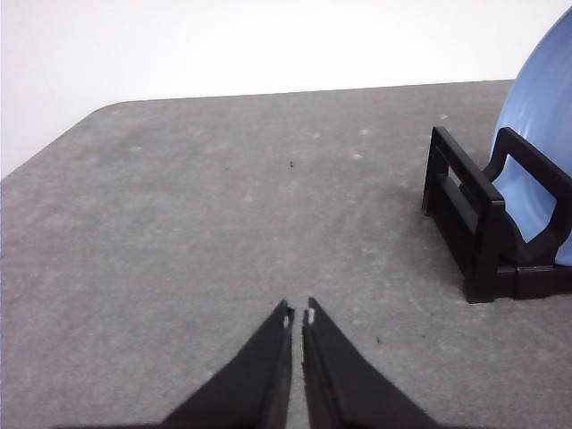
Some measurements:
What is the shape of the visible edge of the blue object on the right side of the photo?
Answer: The visible edge of the blue object is curved.
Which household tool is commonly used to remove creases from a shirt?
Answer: A clothes iron
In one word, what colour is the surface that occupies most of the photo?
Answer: Grey
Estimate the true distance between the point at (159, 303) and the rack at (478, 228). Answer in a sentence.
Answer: A straight line from the point at (159, 303) to the rack at (478, 228) would be 0.224 meters long.
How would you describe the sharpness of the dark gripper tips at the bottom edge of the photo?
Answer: Blurry and out of focus
